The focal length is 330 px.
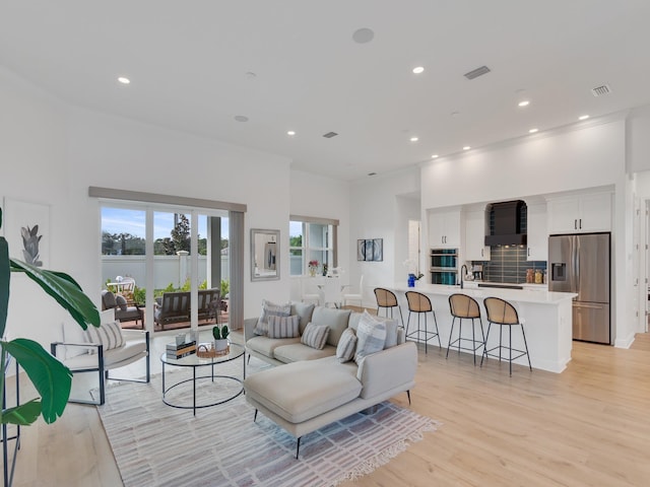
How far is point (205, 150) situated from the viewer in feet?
21.1

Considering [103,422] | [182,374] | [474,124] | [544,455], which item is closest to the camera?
[544,455]

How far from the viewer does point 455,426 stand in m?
2.94

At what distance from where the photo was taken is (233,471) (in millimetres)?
2379

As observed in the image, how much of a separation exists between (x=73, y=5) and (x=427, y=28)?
3.23 meters

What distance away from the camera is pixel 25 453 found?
2.59 meters

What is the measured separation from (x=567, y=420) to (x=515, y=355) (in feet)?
5.27

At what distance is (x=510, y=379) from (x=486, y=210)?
4.40 metres

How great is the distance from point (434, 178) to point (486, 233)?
5.68 feet

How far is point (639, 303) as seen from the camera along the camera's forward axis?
20.5 feet

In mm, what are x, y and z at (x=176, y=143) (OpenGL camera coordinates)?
(-2720, 1829, -6066)

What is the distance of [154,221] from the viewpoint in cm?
607

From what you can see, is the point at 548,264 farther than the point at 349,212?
No

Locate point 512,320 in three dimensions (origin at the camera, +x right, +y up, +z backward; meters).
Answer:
(2.36, -0.97, -4.19)

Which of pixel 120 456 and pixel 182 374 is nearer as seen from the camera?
pixel 120 456

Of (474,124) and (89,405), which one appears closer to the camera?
(89,405)

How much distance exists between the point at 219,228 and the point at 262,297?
1723 mm

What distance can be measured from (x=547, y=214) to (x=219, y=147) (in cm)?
639

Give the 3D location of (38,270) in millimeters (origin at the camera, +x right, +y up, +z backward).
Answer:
(-1243, -117, -1438)

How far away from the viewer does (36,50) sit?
359cm

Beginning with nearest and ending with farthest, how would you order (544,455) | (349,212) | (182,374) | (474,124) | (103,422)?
(544,455)
(103,422)
(182,374)
(474,124)
(349,212)

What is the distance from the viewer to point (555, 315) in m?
4.21

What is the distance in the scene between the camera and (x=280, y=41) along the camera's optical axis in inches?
135
